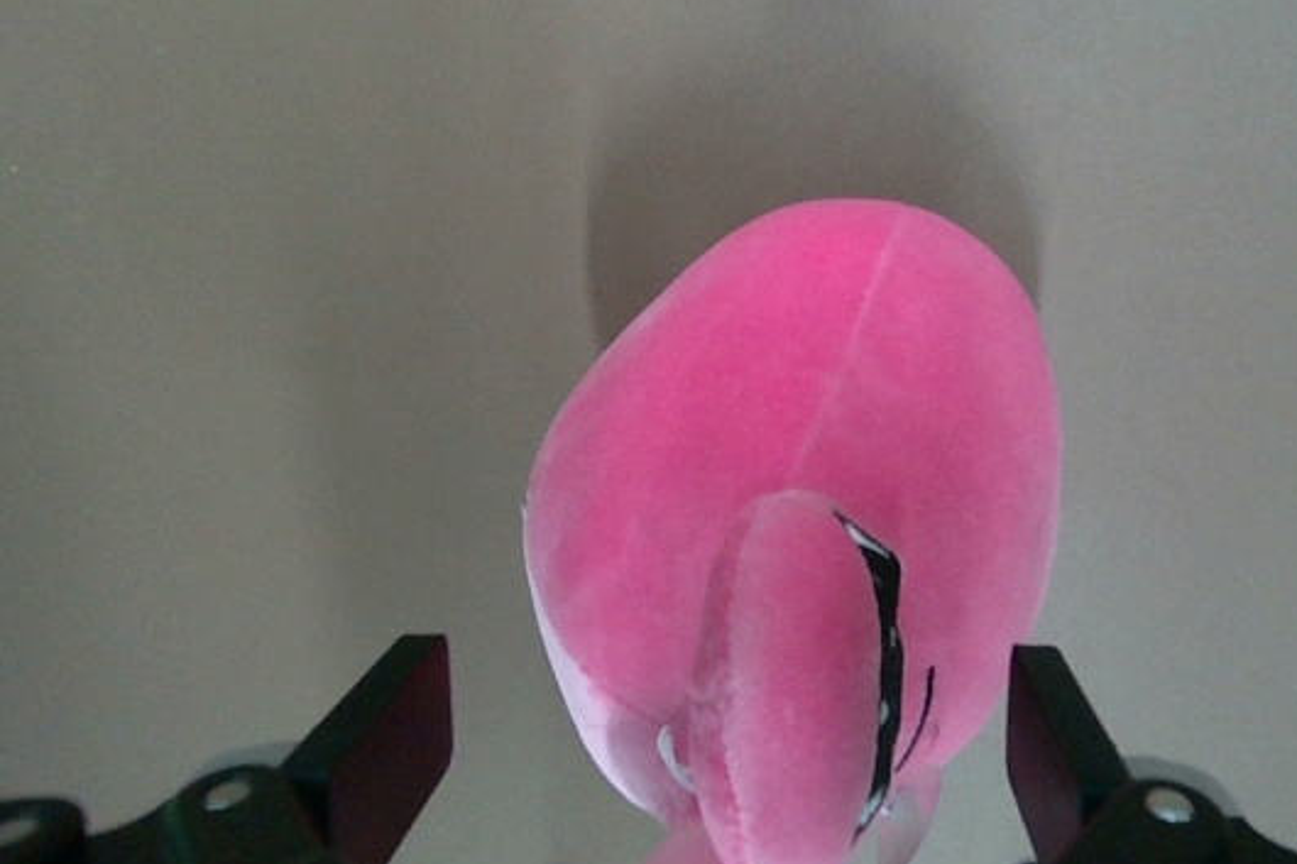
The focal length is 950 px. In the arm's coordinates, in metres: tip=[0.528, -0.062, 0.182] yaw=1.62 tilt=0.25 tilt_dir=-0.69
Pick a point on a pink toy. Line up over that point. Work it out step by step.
Pink toy: pixel (791, 517)
Where the gripper would land: (730, 701)
Gap right in the image ≈ 0.011 m
Gap up in the image ≈ 0.034 m
Image right, in the arm's axes = (cos(yaw), sin(yaw)) = (cos(1.62), sin(1.62)) = (-0.049, 0.999)
Image up, in the arm's axes = (-sin(yaw), cos(yaw)) = (-0.999, -0.049)
Move = gap right · image right + gap up · image up = 0.011 · (-0.049, 0.999) + 0.034 · (-0.999, -0.049) = (-0.035, 0.009) m
New position = tip + move = (0.528, -0.062) + (-0.035, 0.009) = (0.493, -0.053) m
Distance to move = √((-0.035)² + 0.009²) = 0.036 m
Lined up to begin with (within 0.02 m)? 0.036 ≥ 0.02, so no
